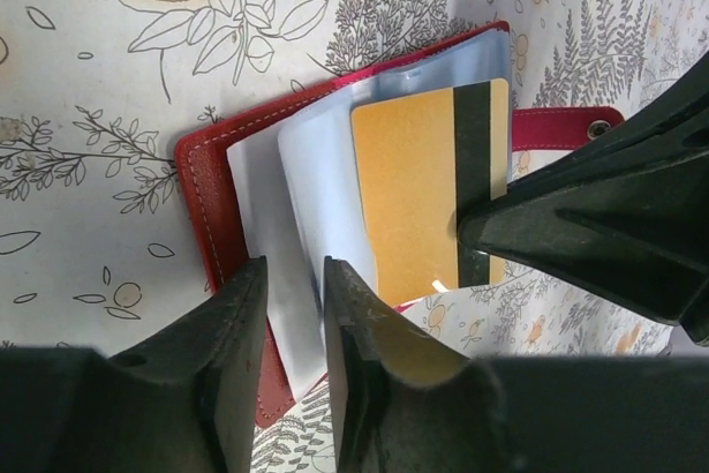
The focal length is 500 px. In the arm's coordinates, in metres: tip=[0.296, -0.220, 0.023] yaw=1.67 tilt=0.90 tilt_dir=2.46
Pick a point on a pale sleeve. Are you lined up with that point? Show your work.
Pale sleeve: pixel (274, 216)
Where the gripper would land if it went straight down: (270, 258)
Error right in the image ≈ 0.000 m
Error up in the image ≈ 0.015 m
Image right, in the arm's axes = (cos(yaw), sin(yaw)) = (cos(1.67), sin(1.67)) = (-0.099, 0.995)
Image up, in the arm's axes = (-sin(yaw), cos(yaw)) = (-0.995, -0.099)
Move = error right · image right + error up · image up = 0.000 · (-0.099, 0.995) + 0.015 · (-0.995, -0.099) = (-0.015, -0.001) m
Goal = tip + move = (0.296, -0.220) + (-0.015, -0.001) = (0.281, -0.221) m
Length of the move = √((-0.015)² + (-0.001)²) = 0.015 m
Lined up (within 0.02 m)? 0.015 < 0.02, so yes
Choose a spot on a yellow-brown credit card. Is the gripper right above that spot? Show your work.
Yellow-brown credit card: pixel (406, 192)
Where the gripper would land if it went straight down: (270, 258)
Error right in the image ≈ 0.052 m
Error up in the image ≈ 0.016 m
Image right, in the arm's axes = (cos(yaw), sin(yaw)) = (cos(1.67), sin(1.67)) = (-0.099, 0.995)
Image up, in the arm's axes = (-sin(yaw), cos(yaw)) = (-0.995, -0.099)
Move = error right · image right + error up · image up = 0.052 · (-0.099, 0.995) + 0.016 · (-0.995, -0.099) = (-0.021, 0.050) m
Goal = tip + move = (0.296, -0.220) + (-0.021, 0.050) = (0.275, -0.170) m
Length of the move = √((-0.021)² + 0.050²) = 0.054 m
Lined up (within 0.02 m)? 0.054 ≥ 0.02, so no
